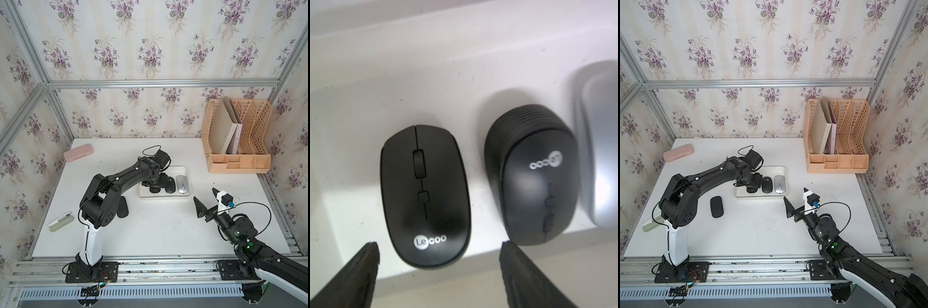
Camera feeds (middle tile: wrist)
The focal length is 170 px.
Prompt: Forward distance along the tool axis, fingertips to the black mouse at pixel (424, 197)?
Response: 2.6 cm

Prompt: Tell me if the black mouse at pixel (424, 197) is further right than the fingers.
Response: no

